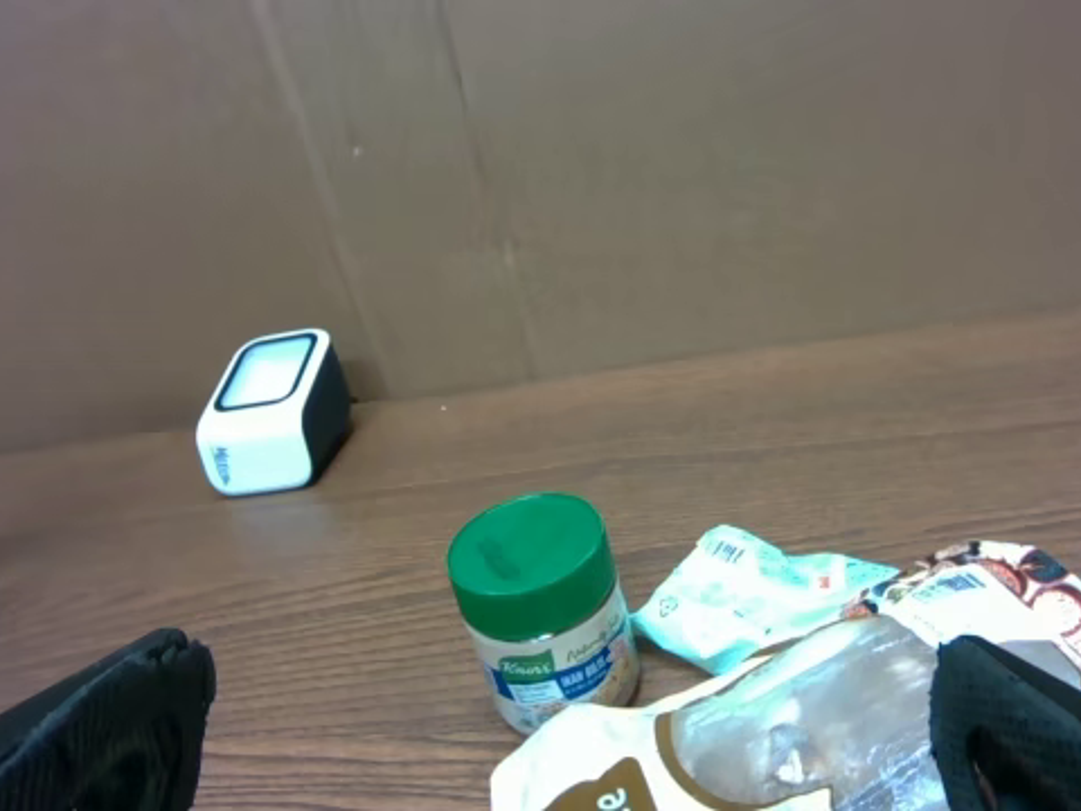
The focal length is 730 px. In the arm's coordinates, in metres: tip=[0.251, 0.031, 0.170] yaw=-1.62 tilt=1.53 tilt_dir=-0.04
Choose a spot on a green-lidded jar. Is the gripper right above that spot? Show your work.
Green-lidded jar: at (530, 609)
Where the gripper would land: below the image
Gap right in the image ~ -0.045 m
Gap up in the image ~ 0.138 m
Image right, in the arm's axes = (cos(yaw), sin(yaw)) = (cos(-1.62), sin(-1.62)) = (-0.049, -0.999)
Image up, in the arm's axes = (-sin(yaw), cos(yaw)) = (0.999, -0.049)
Move = gap right * image right + gap up * image up = -0.045 * (-0.049, -0.999) + 0.138 * (0.999, -0.049) = (0.140, 0.038) m
Target = tip + move = (0.251, 0.031) + (0.140, 0.038) = (0.391, 0.069) m
Length of the move = sqrt(0.140**2 + 0.038**2) = 0.145 m
Lined up (within 0.02 m)? 0.145 >= 0.02, so no
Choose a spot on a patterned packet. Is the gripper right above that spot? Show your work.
Patterned packet: at (1066, 620)
Where the gripper would land: below the image
Gap right in the image ~ 0.134 m
Gap up in the image ~ 0.113 m
Image right, in the arm's axes = (cos(yaw), sin(yaw)) = (cos(-1.62), sin(-1.62)) = (-0.049, -0.999)
Image up, in the arm's axes = (-sin(yaw), cos(yaw)) = (0.999, -0.049)
Move = gap right * image right + gap up * image up = 0.134 * (-0.049, -0.999) + 0.113 * (0.999, -0.049) = (0.106, -0.139) m
Target = tip + move = (0.251, 0.031) + (0.106, -0.139) = (0.357, -0.108) m
Length of the move = sqrt(0.106**2 + (-0.139)**2) = 0.175 m
Lined up (within 0.02 m)? 0.175 >= 0.02, so no
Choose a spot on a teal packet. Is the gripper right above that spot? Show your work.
Teal packet: at (751, 595)
Where the gripper would land: below the image
Gap right in the image ~ 0.041 m
Gap up in the image ~ 0.185 m
Image right, in the arm's axes = (cos(yaw), sin(yaw)) = (cos(-1.62), sin(-1.62)) = (-0.049, -0.999)
Image up, in the arm's axes = (-sin(yaw), cos(yaw)) = (0.999, -0.049)
Move = gap right * image right + gap up * image up = 0.041 * (-0.049, -0.999) + 0.185 * (0.999, -0.049) = (0.183, -0.050) m
Target = tip + move = (0.251, 0.031) + (0.183, -0.050) = (0.434, -0.019) m
Length of the move = sqrt(0.183**2 + (-0.050)**2) = 0.190 m
Lined up (within 0.02 m)? 0.190 >= 0.02, so no
